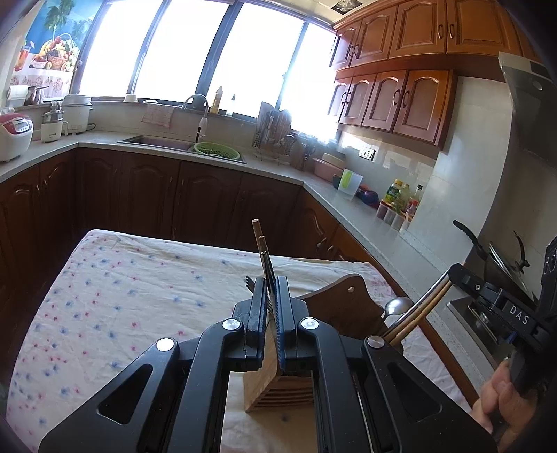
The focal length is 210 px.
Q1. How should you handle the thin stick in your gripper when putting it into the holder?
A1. Keep it upright and lower it gently.

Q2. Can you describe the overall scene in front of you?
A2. You are in a bright kitchen with large windows, wooden cabinets and a long counter. In front of you is a table with a patterned cloth, and on it stands a wooden holder with utensils. A person's hand is holding another black device at the right.

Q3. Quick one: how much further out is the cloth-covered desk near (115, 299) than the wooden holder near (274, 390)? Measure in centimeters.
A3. 11.0 cm

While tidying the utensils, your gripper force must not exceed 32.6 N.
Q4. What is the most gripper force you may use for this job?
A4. 32.6 N

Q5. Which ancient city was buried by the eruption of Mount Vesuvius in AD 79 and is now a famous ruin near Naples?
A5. Pompeii was buried by the eruption of Mount Vesuvius in AD 79.

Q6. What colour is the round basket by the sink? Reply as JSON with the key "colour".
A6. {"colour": "green"}

